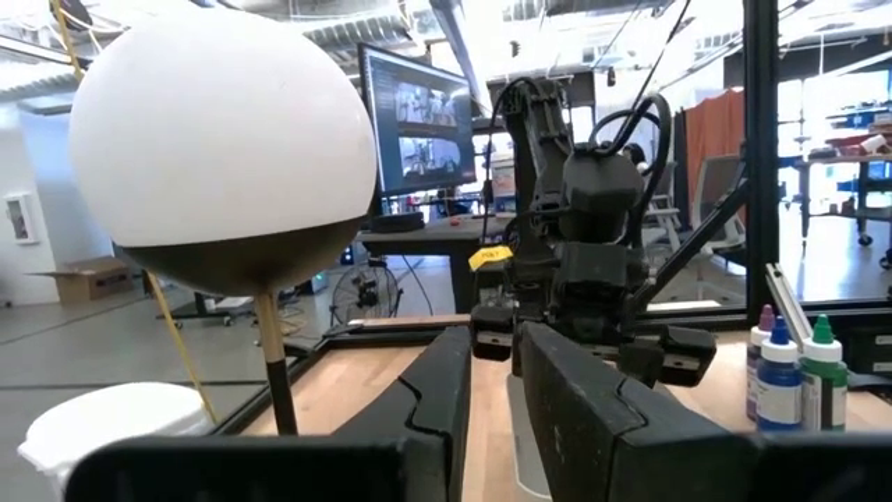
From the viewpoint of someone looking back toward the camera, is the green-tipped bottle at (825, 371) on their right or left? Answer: Left
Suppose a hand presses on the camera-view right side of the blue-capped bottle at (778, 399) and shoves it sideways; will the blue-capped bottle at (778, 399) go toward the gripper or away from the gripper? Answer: Toward the gripper
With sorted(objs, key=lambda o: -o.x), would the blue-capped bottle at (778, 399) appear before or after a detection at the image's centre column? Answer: Before
